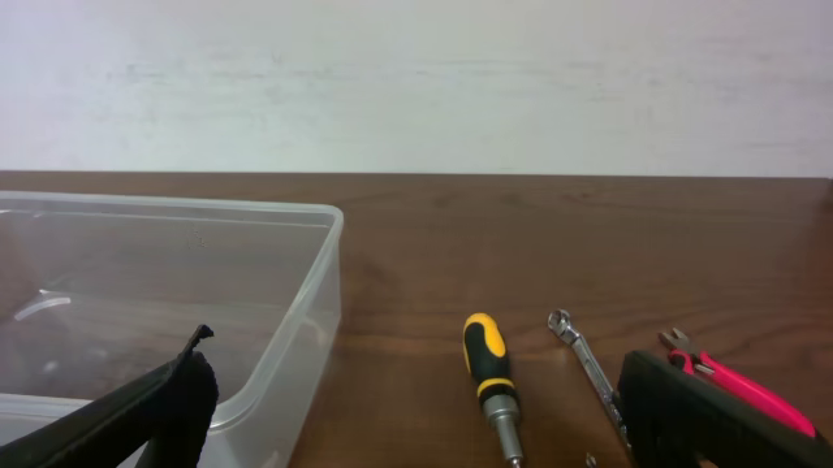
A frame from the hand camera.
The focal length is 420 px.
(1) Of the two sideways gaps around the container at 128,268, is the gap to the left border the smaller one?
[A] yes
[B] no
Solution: [A]
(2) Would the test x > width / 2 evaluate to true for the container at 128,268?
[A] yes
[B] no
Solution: [B]
